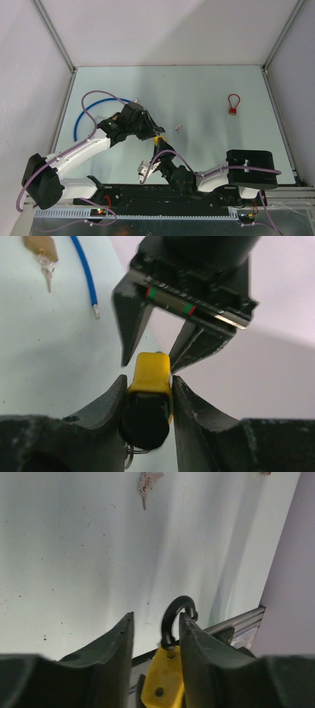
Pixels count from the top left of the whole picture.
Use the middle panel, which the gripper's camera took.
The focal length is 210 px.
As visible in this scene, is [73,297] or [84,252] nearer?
[73,297]

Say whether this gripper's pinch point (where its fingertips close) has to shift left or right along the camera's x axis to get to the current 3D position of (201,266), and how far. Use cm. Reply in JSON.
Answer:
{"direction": "right", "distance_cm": 3.0}

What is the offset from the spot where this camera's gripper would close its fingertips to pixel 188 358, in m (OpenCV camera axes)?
(0.028, -0.014, 0.012)

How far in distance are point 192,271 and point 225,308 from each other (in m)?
0.029

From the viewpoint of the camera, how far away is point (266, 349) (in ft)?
2.261

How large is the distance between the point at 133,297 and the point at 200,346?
0.184 feet

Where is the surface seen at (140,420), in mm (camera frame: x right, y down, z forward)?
(-8, 30, 94)

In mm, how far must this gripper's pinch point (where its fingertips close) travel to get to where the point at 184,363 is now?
32

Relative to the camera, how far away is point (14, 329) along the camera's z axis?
0.818ft

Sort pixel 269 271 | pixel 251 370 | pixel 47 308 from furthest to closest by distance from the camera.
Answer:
pixel 251 370 → pixel 269 271 → pixel 47 308

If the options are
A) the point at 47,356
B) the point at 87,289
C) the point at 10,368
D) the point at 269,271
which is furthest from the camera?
the point at 269,271

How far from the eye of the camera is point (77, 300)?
391 mm

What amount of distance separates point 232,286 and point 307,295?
25.28 inches

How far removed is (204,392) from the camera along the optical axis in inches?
30.31

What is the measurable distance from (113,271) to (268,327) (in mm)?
500

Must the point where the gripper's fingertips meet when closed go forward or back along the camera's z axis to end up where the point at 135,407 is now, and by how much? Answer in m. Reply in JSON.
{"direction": "back", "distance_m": 0.051}

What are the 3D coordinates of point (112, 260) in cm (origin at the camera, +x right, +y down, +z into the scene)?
(-13.4, -27.8, 62.5)

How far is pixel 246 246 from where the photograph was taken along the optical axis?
0.391 feet

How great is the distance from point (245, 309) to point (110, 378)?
31.6cm

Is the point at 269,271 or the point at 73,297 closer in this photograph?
the point at 73,297

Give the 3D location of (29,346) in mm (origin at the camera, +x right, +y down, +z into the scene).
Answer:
(-161, -10, 261)

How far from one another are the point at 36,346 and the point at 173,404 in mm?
241

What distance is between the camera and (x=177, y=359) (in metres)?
0.166

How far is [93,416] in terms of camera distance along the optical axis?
0.074m

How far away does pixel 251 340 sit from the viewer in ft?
2.265

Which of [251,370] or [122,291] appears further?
[251,370]

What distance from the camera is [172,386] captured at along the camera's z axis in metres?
0.121
